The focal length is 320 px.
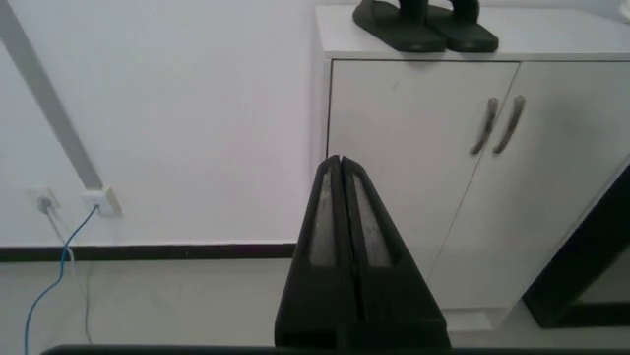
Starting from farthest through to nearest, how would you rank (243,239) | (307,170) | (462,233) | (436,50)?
1. (243,239)
2. (307,170)
3. (462,233)
4. (436,50)

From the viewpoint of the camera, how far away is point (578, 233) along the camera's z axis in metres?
0.70

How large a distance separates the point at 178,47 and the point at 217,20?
0.09 m

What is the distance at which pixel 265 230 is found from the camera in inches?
35.67

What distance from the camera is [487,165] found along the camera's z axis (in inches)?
18.80

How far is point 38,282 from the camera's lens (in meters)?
0.89

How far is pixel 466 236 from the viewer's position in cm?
57.8

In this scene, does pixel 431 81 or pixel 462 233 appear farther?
pixel 462 233

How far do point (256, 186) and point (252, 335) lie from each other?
378 millimetres

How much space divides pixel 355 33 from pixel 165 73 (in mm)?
403

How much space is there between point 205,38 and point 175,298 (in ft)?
2.19

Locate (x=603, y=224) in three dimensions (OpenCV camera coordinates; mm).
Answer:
(593, 86, 645)

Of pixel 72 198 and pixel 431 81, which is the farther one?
pixel 72 198

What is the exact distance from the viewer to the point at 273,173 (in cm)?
78.0

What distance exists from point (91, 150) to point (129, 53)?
10.22 inches

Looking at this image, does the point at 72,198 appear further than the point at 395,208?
Yes

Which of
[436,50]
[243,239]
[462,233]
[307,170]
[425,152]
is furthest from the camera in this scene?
[243,239]

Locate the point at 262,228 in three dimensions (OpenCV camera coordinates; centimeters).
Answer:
(-13.9, 12.9, 90.0)

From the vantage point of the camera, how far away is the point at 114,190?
794mm

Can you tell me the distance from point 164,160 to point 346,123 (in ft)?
1.67

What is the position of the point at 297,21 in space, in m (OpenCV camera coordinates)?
(-0.026, -0.290, 0.580)

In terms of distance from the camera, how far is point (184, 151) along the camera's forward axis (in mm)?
734

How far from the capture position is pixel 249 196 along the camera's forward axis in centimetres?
82.4
